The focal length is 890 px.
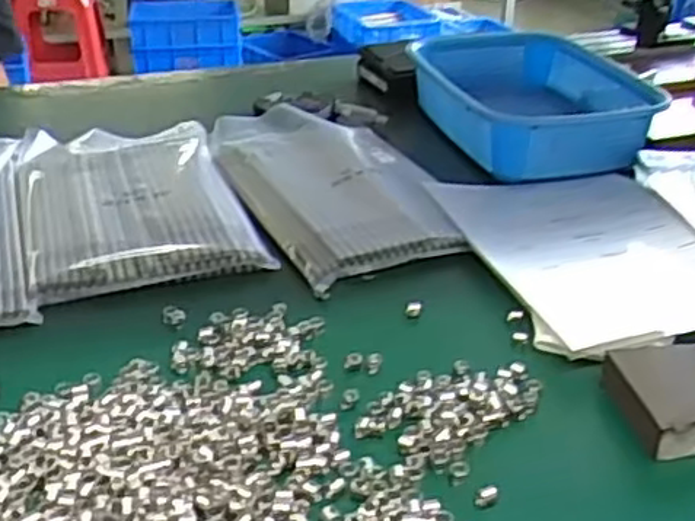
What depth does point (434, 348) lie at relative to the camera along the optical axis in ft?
2.057

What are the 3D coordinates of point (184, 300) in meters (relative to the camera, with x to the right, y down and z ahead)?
(-0.123, 0.030, 0.668)

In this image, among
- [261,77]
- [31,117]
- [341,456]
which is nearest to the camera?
[341,456]

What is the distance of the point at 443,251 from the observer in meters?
0.732

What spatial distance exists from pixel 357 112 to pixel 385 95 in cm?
10.1

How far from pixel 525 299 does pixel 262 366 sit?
0.210 metres

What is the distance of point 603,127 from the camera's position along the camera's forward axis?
86.4cm

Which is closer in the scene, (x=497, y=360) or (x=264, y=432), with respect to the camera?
(x=264, y=432)

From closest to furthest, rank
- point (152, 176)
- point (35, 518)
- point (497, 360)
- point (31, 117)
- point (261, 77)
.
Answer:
point (35, 518) < point (497, 360) < point (152, 176) < point (31, 117) < point (261, 77)

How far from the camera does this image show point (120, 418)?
53.5 centimetres

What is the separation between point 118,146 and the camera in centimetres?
91.0

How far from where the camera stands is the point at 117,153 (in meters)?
0.887

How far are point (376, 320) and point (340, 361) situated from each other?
67mm

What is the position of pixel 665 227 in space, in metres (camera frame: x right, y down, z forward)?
(0.274, -0.028, 0.761)

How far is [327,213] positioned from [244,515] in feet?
1.173

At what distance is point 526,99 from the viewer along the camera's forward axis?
1116 millimetres

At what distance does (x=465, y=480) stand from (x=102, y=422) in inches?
8.55

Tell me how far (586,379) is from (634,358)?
0.033 meters

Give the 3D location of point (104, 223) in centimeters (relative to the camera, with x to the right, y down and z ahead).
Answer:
(-20.6, -3.1, 75.2)

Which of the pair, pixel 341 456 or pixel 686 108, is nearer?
pixel 341 456

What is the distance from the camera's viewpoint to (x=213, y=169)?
0.864 m

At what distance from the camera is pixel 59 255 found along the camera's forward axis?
2.311ft

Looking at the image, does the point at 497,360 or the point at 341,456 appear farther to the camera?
the point at 497,360
